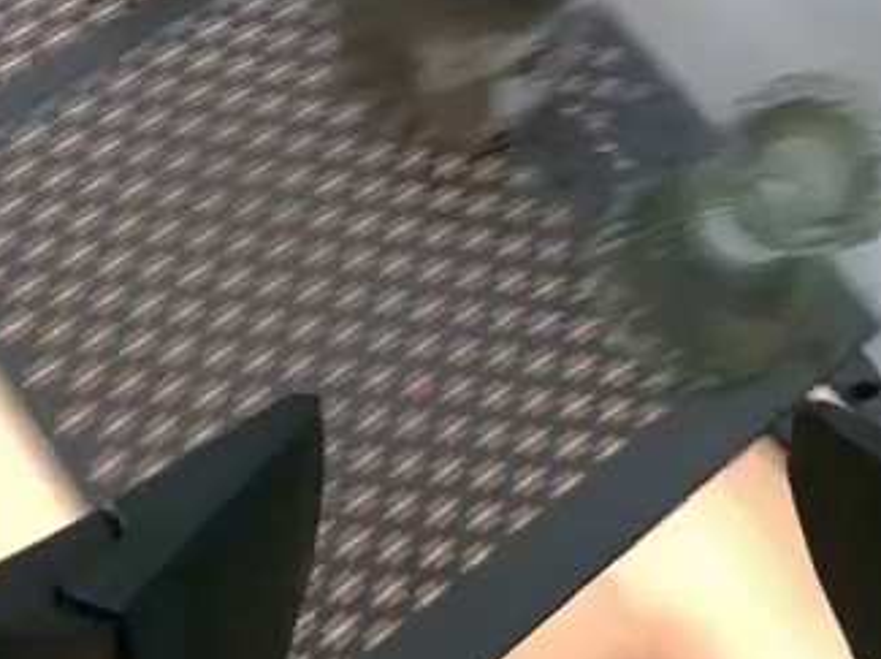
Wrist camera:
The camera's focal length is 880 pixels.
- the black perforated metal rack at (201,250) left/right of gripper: left
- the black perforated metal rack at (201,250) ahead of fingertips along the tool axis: 0.146 metres
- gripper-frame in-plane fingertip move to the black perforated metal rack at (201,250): left 0.093 metres, then down 0.022 metres
